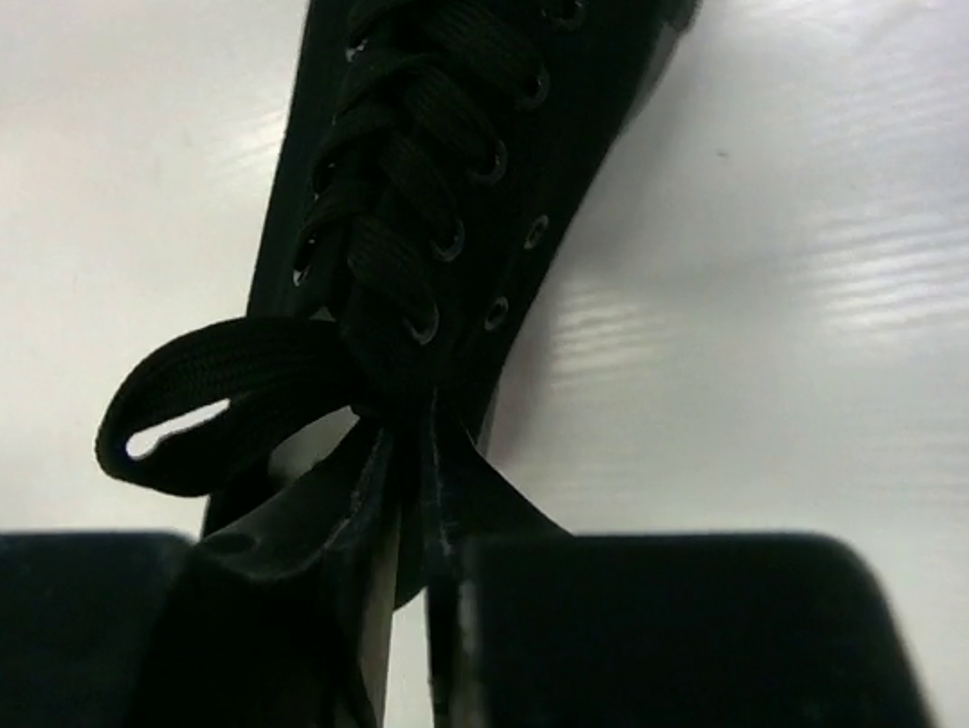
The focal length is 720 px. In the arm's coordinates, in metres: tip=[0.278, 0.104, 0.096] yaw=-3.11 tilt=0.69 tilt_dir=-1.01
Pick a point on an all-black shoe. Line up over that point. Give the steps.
All-black shoe: pixel (496, 22)
Spot straight below the gripper: (512, 316)
Gap right in the image ≈ 0.010 m (as if seen from straight overhead; perspective puts the point's pixel left of the landing spot)
Gap up in the image ≈ 0.077 m
Image right, in the arm's axes = (cos(yaw), sin(yaw)) = (cos(-3.11), sin(-3.11)) = (-1.000, -0.032)
Image up, in the arm's axes = (-sin(yaw), cos(yaw)) = (0.032, -1.000)
Move = gap right × image right + gap up × image up = 0.010 × (-1.000, -0.032) + 0.077 × (0.032, -1.000) = (-0.008, -0.077) m
Goal = tip + move = (0.278, 0.104) + (-0.008, -0.077) = (0.270, 0.027) m
Distance to move = √((-0.008)² + (-0.077)²) = 0.077 m
Already lined up (within 0.02 m)? 0.077 ≥ 0.02, so no
